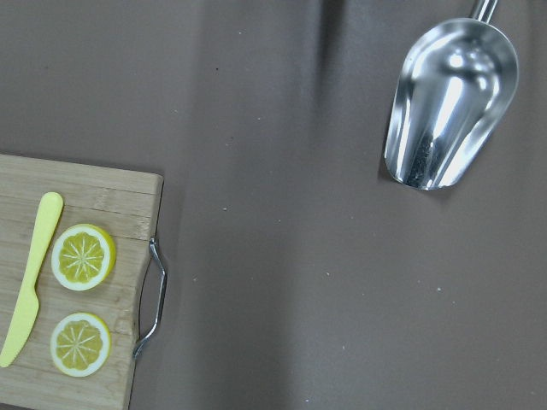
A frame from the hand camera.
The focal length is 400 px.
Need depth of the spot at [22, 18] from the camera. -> That's 425 mm.
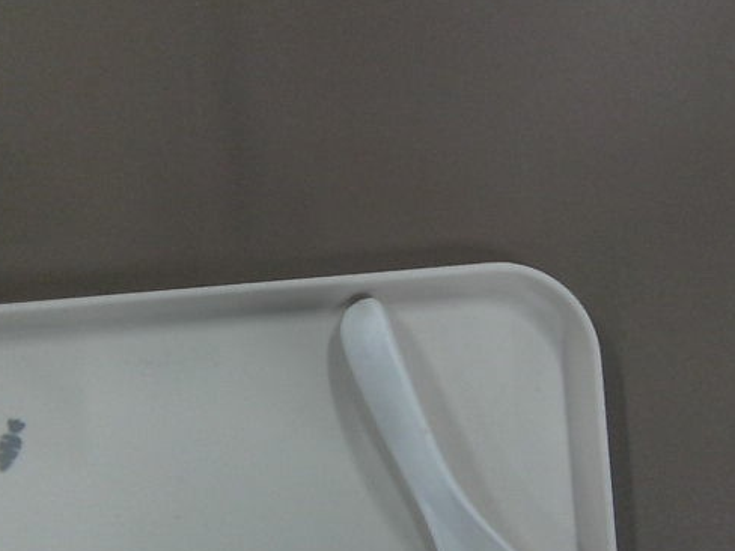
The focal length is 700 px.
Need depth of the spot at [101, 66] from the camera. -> That's 241 mm.
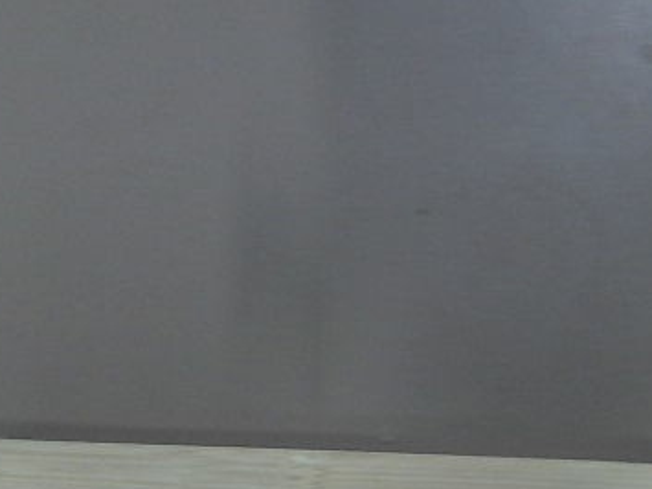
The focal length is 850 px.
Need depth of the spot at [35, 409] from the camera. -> That's 382 mm.
